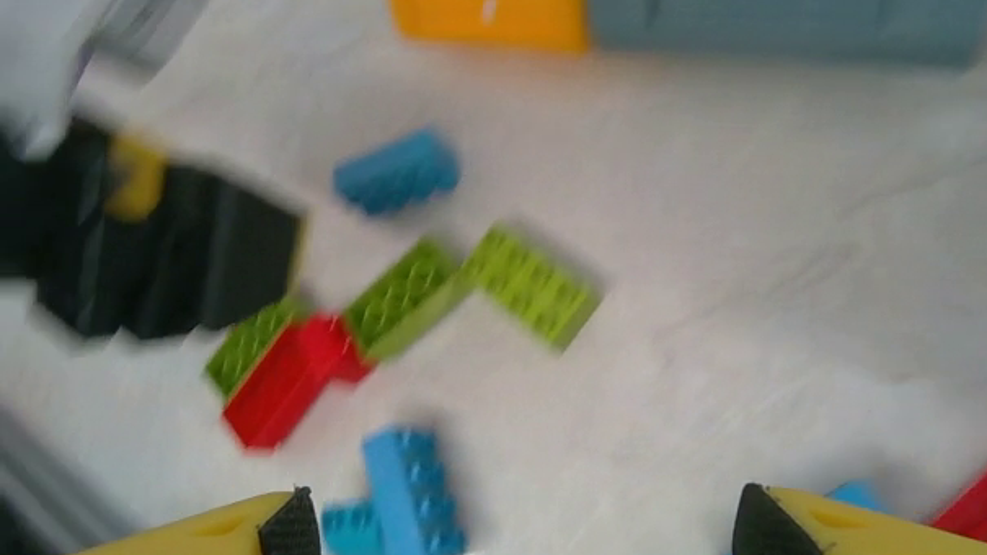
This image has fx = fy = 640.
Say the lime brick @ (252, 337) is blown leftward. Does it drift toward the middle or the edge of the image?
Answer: the edge
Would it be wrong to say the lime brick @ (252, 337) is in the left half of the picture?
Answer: no
